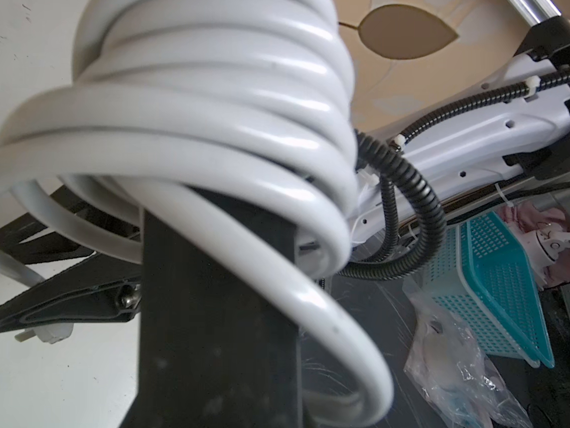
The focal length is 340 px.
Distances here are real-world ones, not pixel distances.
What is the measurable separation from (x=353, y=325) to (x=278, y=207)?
28 mm

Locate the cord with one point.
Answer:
(209, 81)

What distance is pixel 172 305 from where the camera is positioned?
0.064m

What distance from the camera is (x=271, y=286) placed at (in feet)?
0.211

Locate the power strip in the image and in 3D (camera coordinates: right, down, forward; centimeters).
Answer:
(227,130), at (-1.1, -1.4, 6.0)

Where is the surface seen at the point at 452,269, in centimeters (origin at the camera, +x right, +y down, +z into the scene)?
(33.0, 10.4, 76.7)

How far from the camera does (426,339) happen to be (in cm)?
74.7

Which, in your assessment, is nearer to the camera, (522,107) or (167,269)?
(167,269)

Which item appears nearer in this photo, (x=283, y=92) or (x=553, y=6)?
(x=283, y=92)

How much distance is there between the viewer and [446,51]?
627 millimetres

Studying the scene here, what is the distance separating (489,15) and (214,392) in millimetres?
683

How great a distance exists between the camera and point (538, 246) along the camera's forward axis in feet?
4.219

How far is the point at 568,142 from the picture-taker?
0.967 ft

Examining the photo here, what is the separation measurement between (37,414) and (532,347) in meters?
0.850

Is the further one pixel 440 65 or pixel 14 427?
pixel 440 65

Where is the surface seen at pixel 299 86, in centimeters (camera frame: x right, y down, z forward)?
(0.2, -2.3, 6.8)

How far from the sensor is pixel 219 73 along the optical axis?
62 mm

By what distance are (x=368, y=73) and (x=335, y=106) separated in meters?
0.664

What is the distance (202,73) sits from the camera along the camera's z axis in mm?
61
